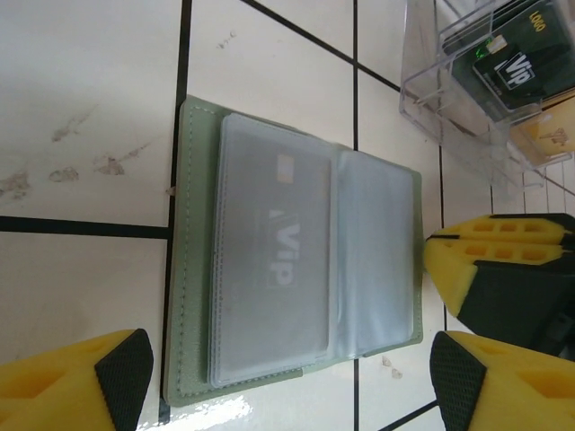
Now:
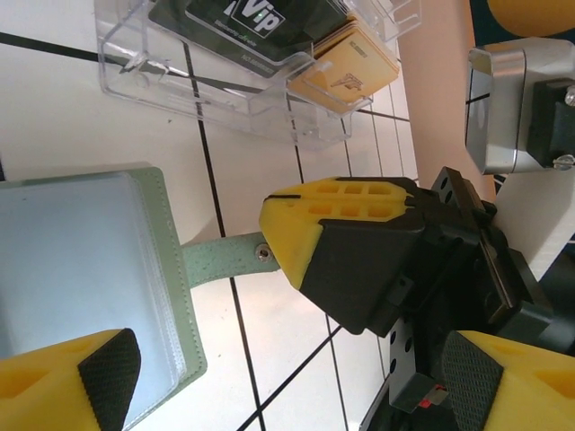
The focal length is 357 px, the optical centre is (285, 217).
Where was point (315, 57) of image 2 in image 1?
[543, 109]
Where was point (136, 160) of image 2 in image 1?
[408, 161]
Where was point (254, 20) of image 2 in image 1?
[511, 75]
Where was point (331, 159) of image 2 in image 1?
[512, 206]
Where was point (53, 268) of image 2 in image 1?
[376, 211]
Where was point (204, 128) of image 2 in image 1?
[441, 151]
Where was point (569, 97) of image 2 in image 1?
out of view
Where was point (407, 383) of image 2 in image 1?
out of view
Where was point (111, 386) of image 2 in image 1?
on the gripper
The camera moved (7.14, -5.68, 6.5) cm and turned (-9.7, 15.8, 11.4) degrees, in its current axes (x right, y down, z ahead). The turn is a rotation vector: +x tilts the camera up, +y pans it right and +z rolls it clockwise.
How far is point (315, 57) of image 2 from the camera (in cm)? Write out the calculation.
In image 1: (543, 109)
Lens distortion: small
Corrected for the turn = (543, 109) rotated by (9.7, -15.8, -11.4) degrees = (399, 21)
Shift in x = 399 - 315 = 84 px
Pixels from centre = 399 - 285 = 114 px
Depth = (focal length × move right - pixels from centre × move ahead) / shift = (357 × 7.14 - 114 × 6.5) / 84 = (2548.98 - 741) / 84 = 1807.98 / 84 = 21.5 cm
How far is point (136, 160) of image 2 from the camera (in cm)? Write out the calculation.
In image 1: (408, 161)
Lens distortion: small
Corrected for the turn = (408, 161) rotated by (9.7, -15.8, -11.4) degrees = (289, 88)
Shift in x = 289 - 136 = 153 px
Pixels from centre = 289 - 285 = 4 px
Depth = (focal length × move right - pixels from centre × move ahead) / shift = (357 × 7.14 - 4 × 6.5) / 153 = (2548.98 - 26) / 153 = 2522.98 / 153 = 16.5 cm
